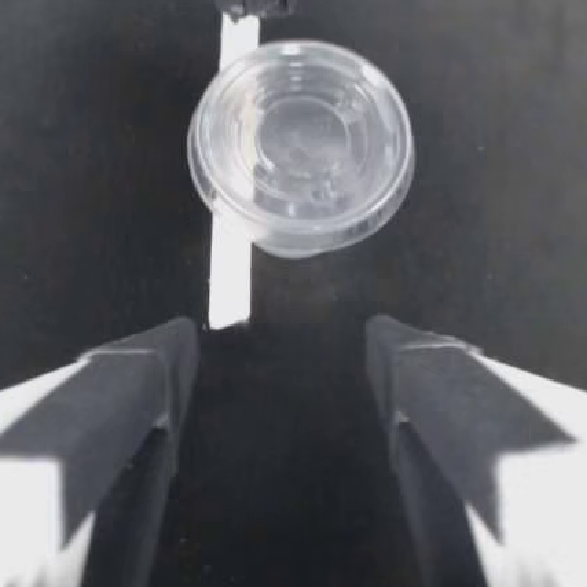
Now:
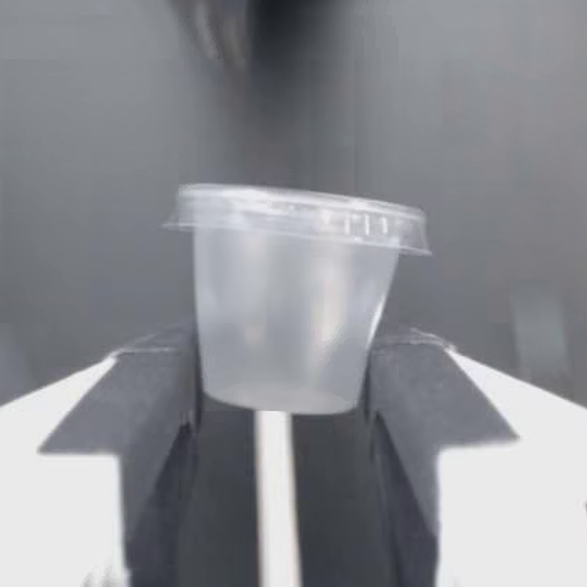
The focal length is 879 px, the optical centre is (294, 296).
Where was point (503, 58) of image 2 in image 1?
out of view
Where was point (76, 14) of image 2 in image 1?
out of view
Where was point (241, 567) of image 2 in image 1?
[177, 27]
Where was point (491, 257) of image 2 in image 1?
out of view
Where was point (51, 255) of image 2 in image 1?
out of view
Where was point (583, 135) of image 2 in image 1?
out of view
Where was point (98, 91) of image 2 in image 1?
out of view
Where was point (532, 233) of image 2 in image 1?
out of view
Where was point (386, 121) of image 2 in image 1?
out of view
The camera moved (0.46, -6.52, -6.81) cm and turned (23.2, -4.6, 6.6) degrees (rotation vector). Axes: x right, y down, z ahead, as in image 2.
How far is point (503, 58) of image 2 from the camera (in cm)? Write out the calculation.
Same point in image 1: out of view, so can't triangulate
Estimated depth ≈ 44.0 cm
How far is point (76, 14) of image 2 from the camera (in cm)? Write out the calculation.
Same point in image 1: out of view, so can't triangulate
Estimated depth ≈ 46.2 cm
